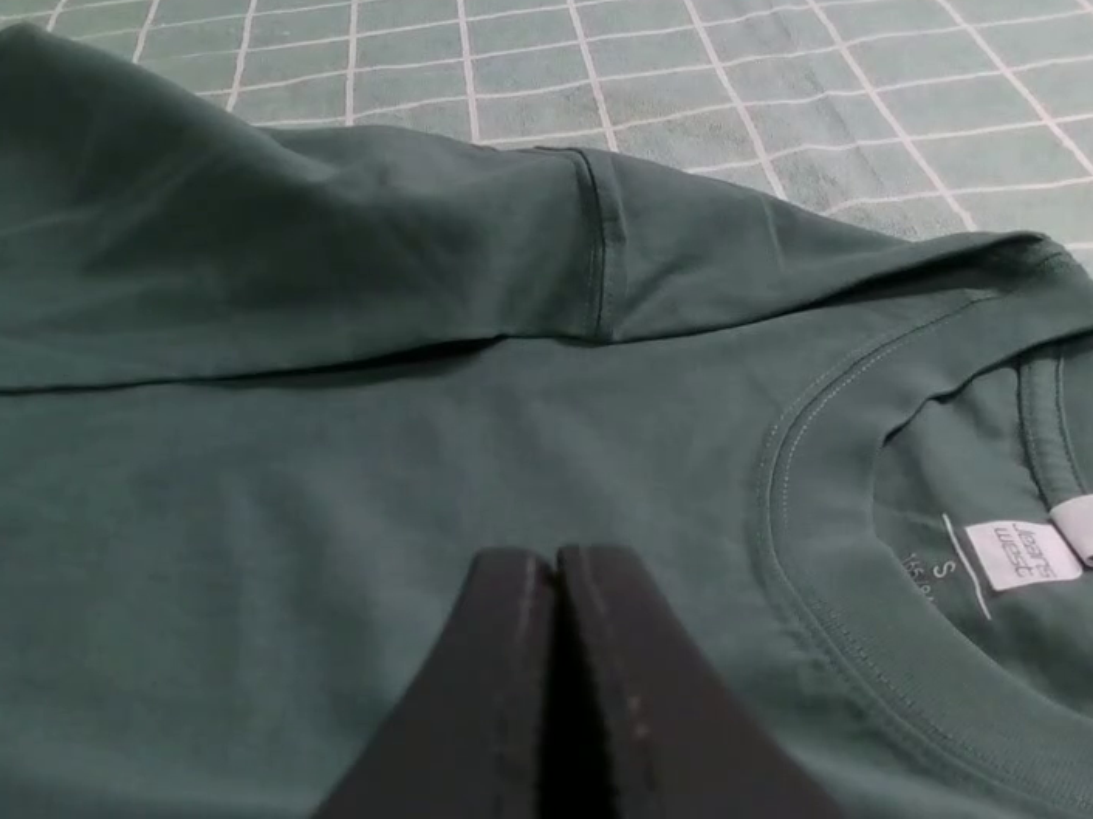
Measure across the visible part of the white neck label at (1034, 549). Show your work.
Physical span ≈ 2.0 cm
Edges: (976, 560), (1066, 544)
Span in pixels = √((1066 - 976)² + (560 - 544)²) = 91 px
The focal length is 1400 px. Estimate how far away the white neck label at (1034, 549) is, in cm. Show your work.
Distance from the camera = focal length × physical span / span in pixels = 1400 × 2.0 / 91 = 30.8 cm
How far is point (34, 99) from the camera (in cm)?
52.7
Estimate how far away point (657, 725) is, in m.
0.085
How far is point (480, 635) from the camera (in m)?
0.097
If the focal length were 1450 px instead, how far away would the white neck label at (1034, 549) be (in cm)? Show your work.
Distance from the camera = focal length × physical span / span in pixels = 1450 × 2.0 / 91 = 31.9 cm
